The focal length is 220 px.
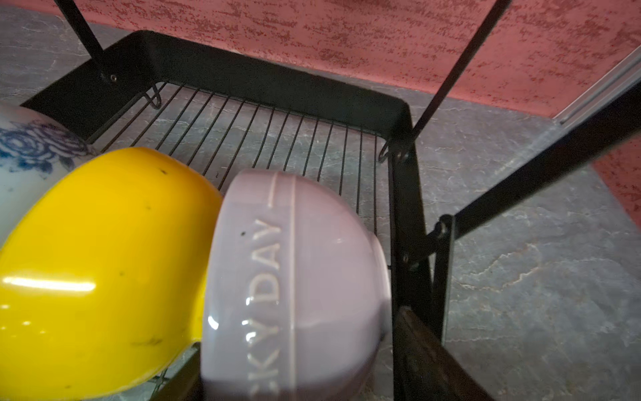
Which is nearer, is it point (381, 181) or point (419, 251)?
point (419, 251)

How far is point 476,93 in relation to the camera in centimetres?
41.3

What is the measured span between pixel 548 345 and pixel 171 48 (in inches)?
17.19

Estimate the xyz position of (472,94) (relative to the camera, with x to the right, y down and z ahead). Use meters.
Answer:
(0.287, -0.173, 0.414)

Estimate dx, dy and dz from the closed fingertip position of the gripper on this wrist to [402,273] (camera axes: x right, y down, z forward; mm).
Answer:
(64, 3, 70)

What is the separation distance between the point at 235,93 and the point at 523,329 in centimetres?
35.6

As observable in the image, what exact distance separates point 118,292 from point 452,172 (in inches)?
12.92

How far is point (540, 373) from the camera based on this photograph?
18.3 cm

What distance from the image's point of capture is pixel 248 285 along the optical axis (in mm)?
65

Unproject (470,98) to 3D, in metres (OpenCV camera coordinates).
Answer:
(0.290, -0.169, 0.423)

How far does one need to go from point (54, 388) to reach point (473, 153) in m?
0.406

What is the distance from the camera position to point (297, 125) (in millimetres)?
288

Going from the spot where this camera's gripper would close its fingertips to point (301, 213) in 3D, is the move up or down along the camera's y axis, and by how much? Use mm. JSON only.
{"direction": "up", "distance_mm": 44}

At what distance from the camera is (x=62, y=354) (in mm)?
72

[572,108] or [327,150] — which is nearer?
[327,150]

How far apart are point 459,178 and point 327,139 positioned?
17.4 centimetres

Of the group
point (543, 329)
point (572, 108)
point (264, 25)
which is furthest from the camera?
point (572, 108)

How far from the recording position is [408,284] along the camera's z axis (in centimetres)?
15.5

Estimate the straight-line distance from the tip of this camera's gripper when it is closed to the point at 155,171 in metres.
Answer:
0.093

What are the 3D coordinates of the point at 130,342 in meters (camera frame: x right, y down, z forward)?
(-0.067, 0.049, 0.081)

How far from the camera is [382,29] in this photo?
13.46 inches

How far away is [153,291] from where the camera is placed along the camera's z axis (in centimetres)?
8.3

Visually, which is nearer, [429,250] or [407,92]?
[429,250]

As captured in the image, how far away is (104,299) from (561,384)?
1.009 feet

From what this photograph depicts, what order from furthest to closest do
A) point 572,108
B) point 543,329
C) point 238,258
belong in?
point 572,108, point 543,329, point 238,258

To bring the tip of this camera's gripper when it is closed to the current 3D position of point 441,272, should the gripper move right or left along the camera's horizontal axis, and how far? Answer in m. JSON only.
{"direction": "right", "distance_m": 0.064}

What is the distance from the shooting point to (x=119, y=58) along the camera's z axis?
0.205m
